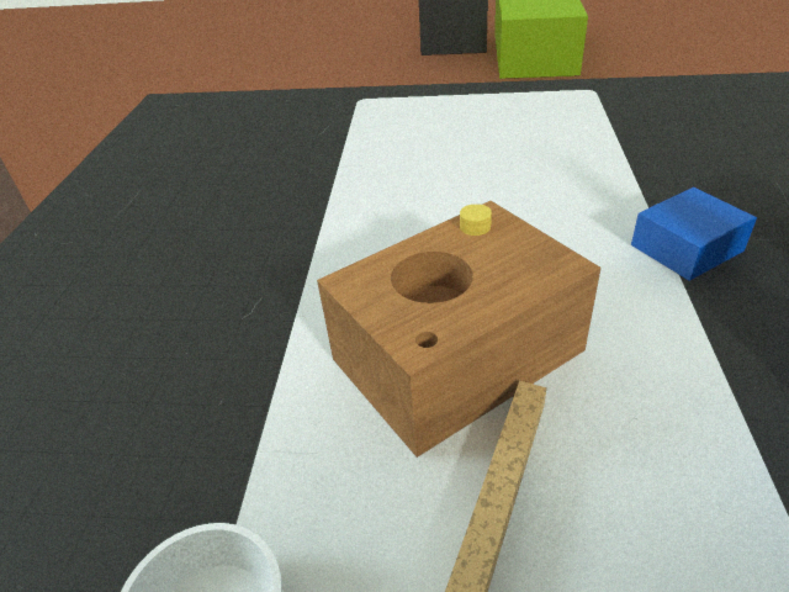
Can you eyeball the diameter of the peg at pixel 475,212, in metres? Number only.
0.016
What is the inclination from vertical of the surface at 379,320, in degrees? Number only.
90
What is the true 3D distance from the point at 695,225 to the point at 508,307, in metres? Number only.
0.159
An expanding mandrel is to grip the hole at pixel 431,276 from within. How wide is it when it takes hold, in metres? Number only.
0.039
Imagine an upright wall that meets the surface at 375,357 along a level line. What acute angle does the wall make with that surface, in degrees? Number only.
0
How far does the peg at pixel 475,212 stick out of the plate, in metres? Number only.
0.009
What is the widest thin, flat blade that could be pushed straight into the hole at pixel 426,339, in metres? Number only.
0.009
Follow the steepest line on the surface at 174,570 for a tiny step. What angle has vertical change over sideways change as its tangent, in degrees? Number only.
64
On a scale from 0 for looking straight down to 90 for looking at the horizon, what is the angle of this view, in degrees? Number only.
49
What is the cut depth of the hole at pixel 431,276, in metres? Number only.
0.022
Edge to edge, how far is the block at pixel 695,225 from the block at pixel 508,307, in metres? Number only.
0.088
